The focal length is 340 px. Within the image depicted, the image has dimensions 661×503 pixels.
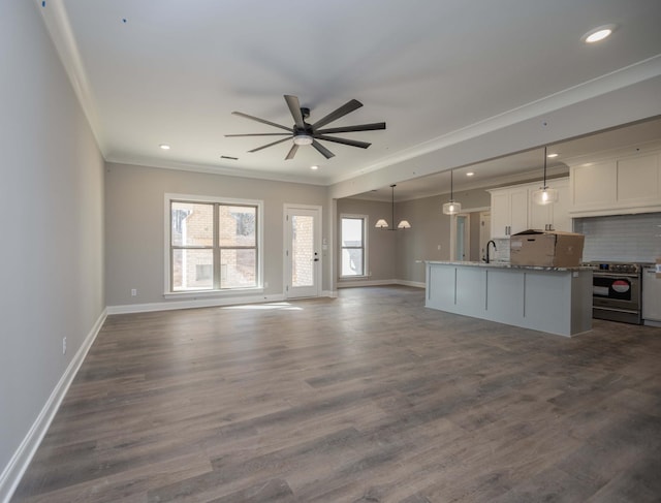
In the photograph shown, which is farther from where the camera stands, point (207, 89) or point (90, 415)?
point (207, 89)

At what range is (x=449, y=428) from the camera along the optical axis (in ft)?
7.33

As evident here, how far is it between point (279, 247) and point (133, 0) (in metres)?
5.48

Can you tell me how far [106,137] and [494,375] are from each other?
230 inches

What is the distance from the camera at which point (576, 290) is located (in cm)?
454

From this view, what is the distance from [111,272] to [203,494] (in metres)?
5.39

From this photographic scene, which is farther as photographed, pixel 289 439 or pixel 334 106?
pixel 334 106

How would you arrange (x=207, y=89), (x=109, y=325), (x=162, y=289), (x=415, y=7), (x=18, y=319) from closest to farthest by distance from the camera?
(x=18, y=319) < (x=415, y=7) < (x=207, y=89) < (x=109, y=325) < (x=162, y=289)

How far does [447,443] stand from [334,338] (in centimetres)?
246

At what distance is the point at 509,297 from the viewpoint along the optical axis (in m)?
5.17

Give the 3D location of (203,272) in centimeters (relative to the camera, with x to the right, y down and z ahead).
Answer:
(-254, 41, 677)

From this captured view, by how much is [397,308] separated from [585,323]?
2.95m

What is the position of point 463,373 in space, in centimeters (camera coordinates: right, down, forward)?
(126, 115, 319)

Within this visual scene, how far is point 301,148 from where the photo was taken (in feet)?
17.6

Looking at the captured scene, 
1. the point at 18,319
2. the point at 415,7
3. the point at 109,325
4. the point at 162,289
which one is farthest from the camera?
the point at 162,289

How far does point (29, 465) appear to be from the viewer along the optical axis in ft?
6.01

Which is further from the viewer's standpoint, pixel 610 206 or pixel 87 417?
pixel 610 206

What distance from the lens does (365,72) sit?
3139mm

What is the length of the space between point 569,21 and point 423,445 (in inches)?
122

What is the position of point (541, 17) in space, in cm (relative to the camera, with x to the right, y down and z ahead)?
(150, -166, 239)

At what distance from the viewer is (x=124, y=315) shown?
18.9 ft

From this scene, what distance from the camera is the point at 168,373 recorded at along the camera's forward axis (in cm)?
319

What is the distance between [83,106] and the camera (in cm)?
365
